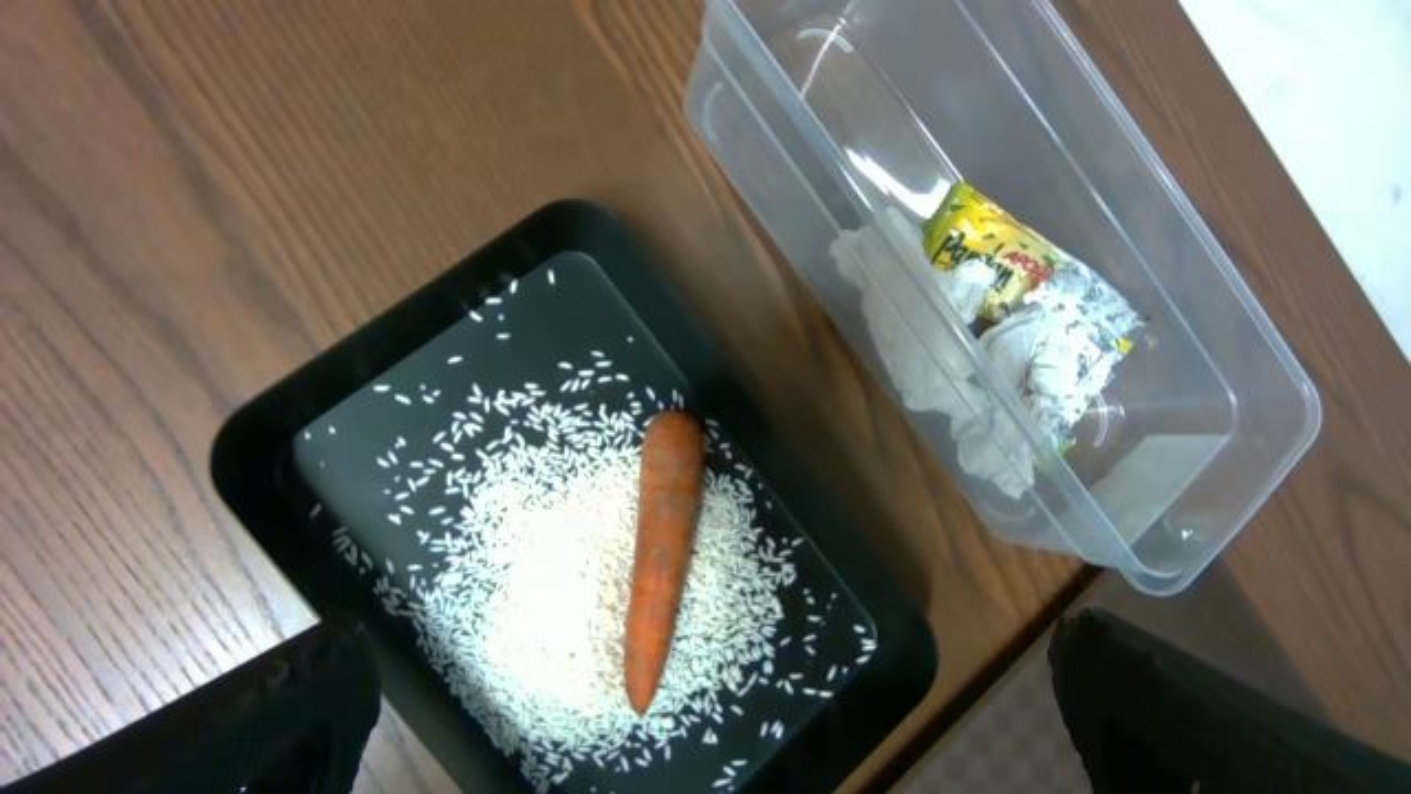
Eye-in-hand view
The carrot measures 2cm across.
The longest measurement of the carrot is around 13cm.
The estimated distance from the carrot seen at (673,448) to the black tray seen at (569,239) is 11cm.
